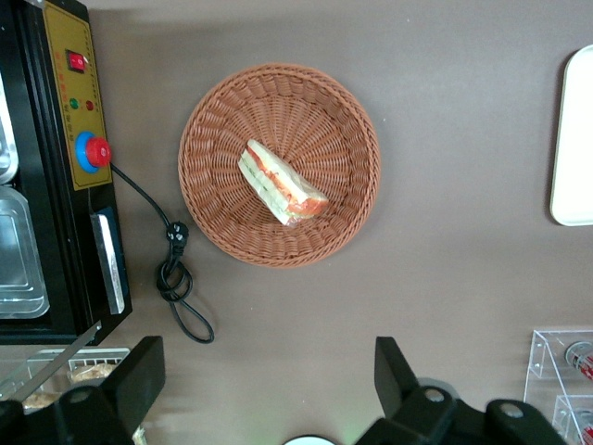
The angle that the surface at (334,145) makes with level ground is 5°.
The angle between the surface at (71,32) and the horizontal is 85°.
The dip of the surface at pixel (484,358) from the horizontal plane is 0°.
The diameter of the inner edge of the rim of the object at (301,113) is 27 centimetres.
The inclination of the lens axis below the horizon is 76°.
